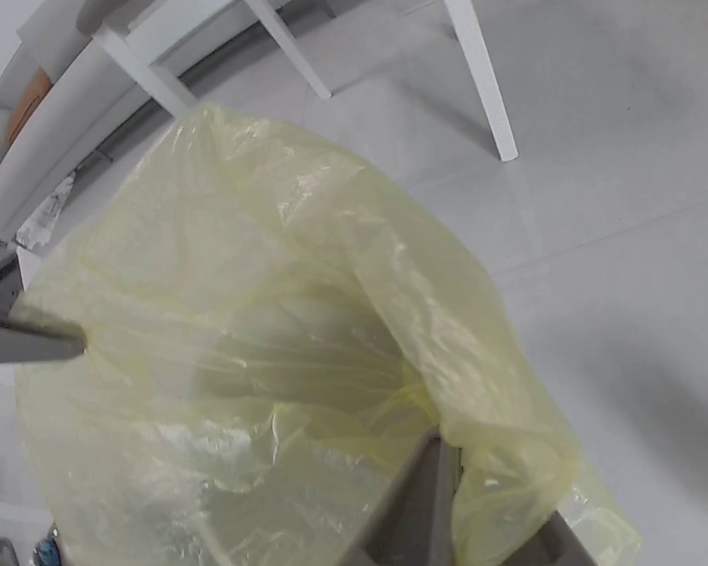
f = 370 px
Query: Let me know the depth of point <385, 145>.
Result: approximately 0.619 m
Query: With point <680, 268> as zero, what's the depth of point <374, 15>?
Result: approximately 0.596 m
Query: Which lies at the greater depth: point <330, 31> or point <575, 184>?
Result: point <330, 31>
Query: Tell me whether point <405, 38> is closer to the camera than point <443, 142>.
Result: no
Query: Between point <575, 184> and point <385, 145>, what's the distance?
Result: approximately 0.338 m
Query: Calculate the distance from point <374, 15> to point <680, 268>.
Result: approximately 1.001 m
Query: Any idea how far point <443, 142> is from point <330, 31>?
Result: approximately 0.718 m
